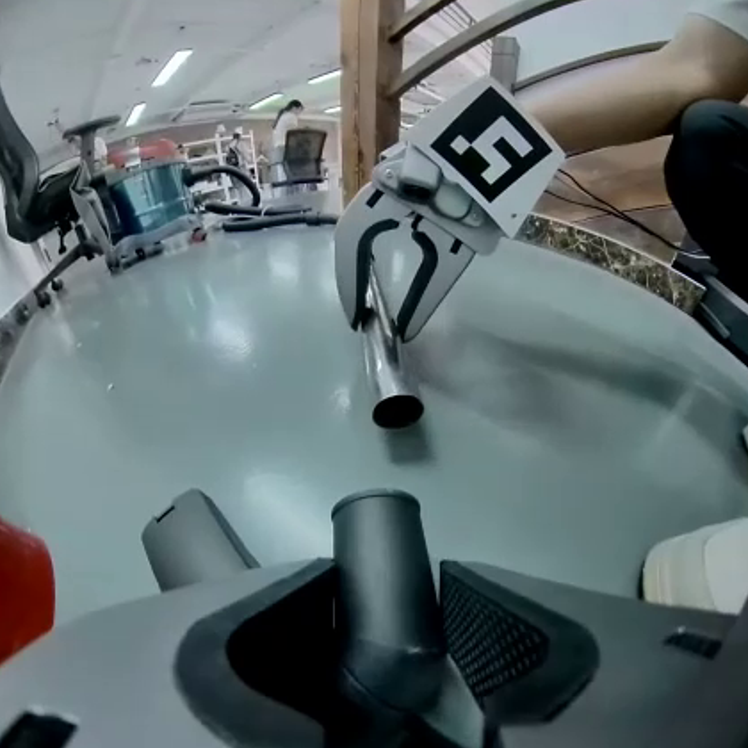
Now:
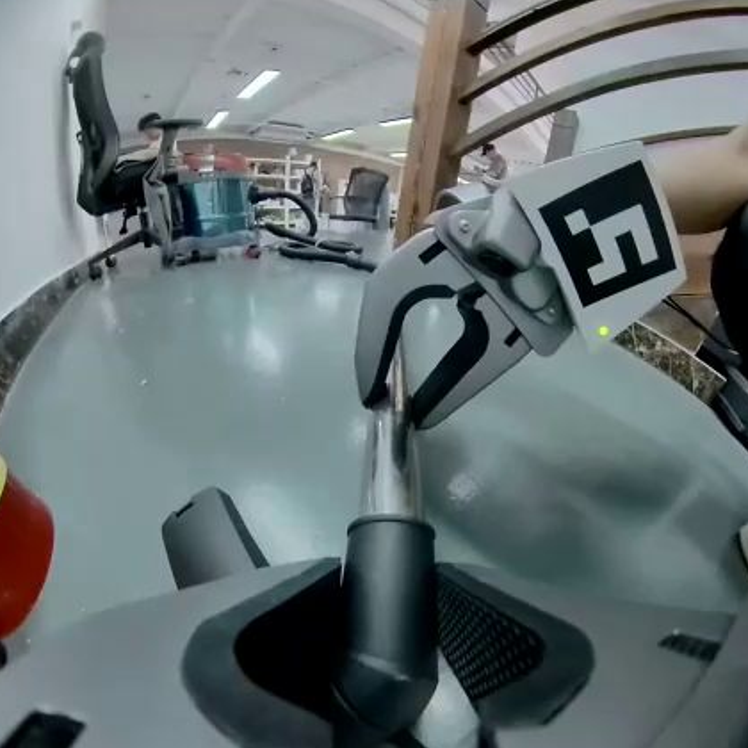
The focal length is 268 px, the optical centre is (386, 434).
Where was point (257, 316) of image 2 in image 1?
[216, 298]
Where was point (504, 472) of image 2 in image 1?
[502, 400]
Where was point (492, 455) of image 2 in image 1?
[486, 384]
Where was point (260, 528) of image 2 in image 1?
[261, 505]
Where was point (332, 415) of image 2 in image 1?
[311, 376]
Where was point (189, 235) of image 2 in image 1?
[129, 235]
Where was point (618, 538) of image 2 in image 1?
[628, 450]
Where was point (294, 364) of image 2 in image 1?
[262, 334]
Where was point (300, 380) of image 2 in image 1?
[271, 348]
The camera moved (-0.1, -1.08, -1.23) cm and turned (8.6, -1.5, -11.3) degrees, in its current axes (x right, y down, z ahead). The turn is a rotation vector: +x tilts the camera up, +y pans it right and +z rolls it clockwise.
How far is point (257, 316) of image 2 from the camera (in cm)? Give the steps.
Match in image 1: (216, 298)
Lens distortion: too large to triangulate
Depth by eye ≈ 44.2 cm
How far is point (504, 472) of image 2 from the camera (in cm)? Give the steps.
Match in image 1: (502, 400)
Lens distortion: small
With the camera's turn undone = (502, 400) rotated by (-8.6, 1.5, 11.3) degrees = (511, 464)
Parallax in y = 464 - 472 = -8 px, too small to triangulate
Depth by eye ≈ 23.8 cm
